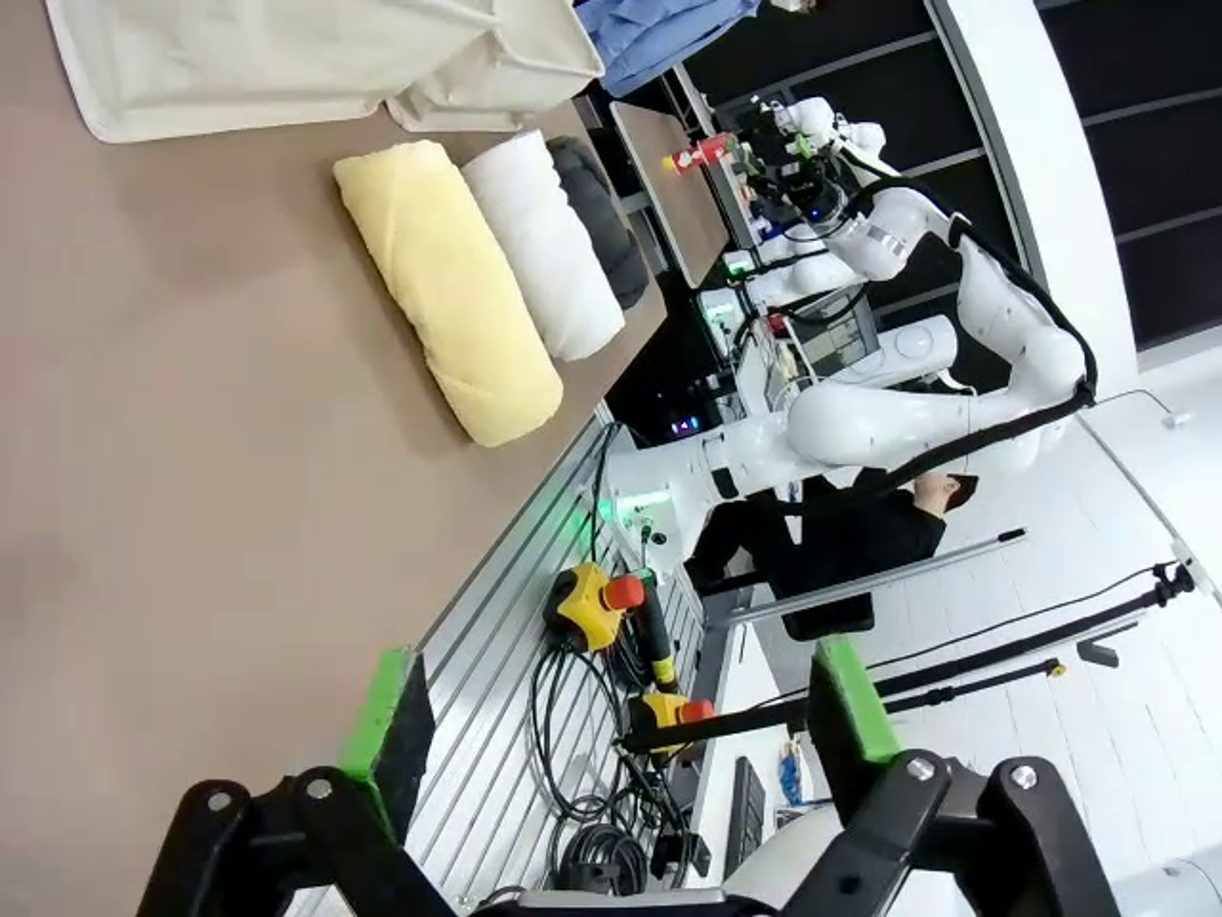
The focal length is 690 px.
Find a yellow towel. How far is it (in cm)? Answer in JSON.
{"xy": [443, 266], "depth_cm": 42.1}
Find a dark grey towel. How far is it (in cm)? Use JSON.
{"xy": [583, 180], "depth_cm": 71.2}
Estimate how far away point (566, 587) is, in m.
0.802
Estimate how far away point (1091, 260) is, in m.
3.197
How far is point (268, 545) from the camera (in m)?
0.303
